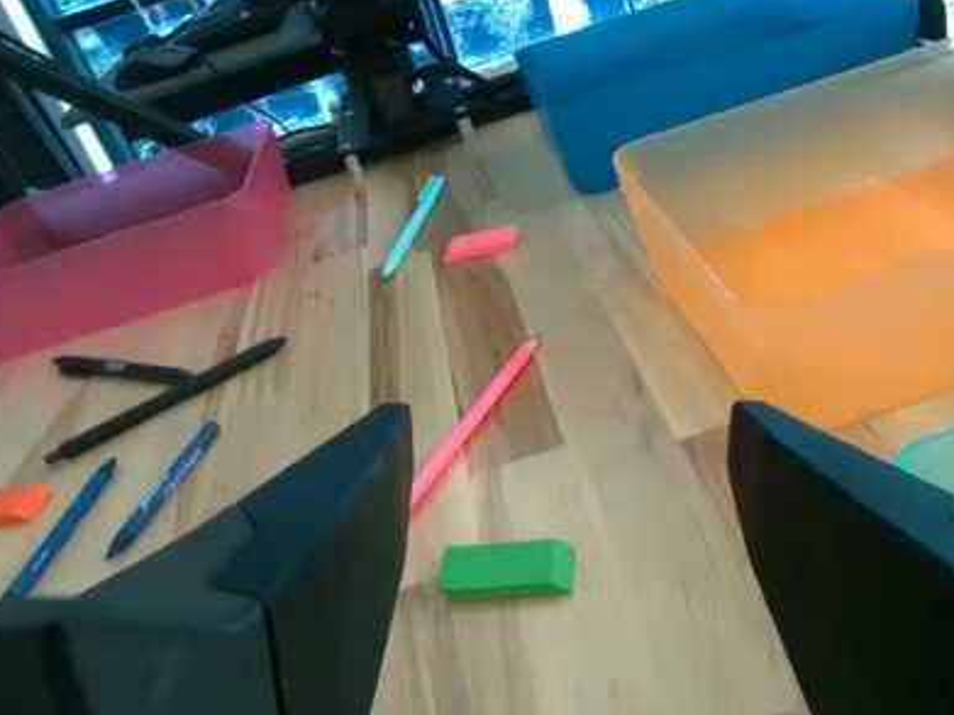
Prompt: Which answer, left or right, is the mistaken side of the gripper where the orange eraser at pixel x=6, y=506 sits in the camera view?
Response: Right

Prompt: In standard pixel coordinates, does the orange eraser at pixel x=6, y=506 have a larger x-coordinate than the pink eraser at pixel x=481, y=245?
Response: No

